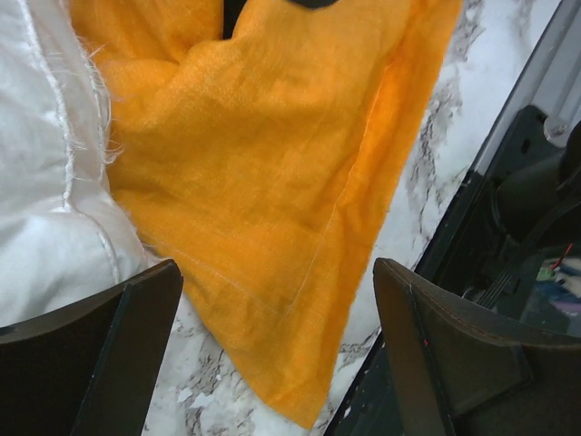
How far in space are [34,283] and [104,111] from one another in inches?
3.40

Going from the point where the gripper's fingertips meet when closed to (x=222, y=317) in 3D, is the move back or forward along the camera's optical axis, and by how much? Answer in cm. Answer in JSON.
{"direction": "forward", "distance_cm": 4.8}

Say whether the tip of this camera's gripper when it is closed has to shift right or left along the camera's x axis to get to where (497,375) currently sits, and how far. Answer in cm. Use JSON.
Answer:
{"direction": "right", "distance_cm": 4.3}

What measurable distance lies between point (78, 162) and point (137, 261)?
0.131 ft

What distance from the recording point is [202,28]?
0.192 metres

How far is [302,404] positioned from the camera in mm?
210

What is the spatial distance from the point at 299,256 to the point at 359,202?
57 millimetres

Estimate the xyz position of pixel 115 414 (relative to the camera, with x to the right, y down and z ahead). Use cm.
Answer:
(-4.7, 5.1, 9.3)

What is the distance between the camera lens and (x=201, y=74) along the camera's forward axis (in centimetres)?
17.7

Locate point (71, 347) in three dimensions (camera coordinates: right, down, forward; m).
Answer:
(-0.047, 0.026, 0.074)

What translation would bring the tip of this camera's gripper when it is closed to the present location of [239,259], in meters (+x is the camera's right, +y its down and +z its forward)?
(-0.025, 0.003, 0.062)

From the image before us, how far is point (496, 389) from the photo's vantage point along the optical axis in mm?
62

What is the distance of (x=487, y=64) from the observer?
0.314 m

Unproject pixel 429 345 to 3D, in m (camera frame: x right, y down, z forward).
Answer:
(0.035, 0.031, 0.091)

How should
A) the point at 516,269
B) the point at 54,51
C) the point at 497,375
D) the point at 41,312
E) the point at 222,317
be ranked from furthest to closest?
the point at 516,269 > the point at 222,317 > the point at 54,51 > the point at 41,312 > the point at 497,375

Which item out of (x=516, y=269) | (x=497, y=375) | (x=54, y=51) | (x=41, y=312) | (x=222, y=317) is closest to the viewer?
(x=497, y=375)

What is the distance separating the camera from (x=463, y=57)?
30.8cm

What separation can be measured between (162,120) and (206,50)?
0.136 ft

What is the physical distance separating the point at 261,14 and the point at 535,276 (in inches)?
10.47

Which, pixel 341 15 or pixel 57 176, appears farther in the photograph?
pixel 341 15

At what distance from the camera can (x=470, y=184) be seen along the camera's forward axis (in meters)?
0.281

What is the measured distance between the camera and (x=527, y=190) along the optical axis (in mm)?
242

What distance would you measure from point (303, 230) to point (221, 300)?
0.068 meters

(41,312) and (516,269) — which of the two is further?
(516,269)

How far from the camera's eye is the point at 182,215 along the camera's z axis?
205mm

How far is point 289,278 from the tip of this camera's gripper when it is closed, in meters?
0.075
